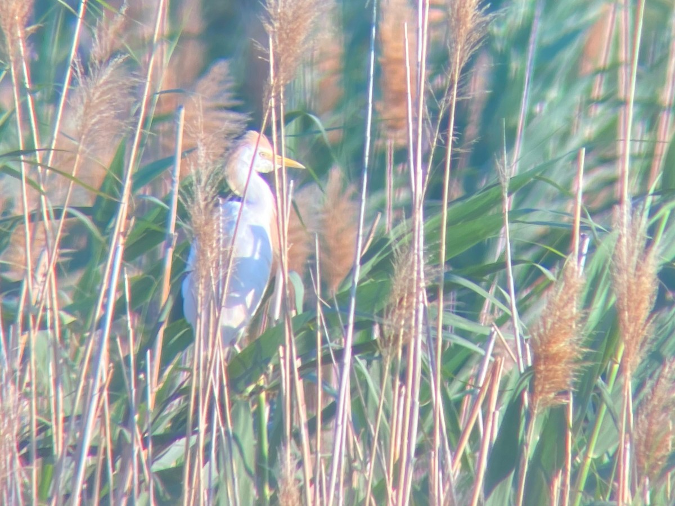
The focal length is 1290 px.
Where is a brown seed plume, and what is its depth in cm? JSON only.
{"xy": [634, 287], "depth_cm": 170.8}
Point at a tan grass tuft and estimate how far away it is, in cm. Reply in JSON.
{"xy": [210, 161], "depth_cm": 183.3}
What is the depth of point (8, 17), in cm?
190.4
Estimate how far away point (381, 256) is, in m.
2.346
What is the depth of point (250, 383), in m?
2.255
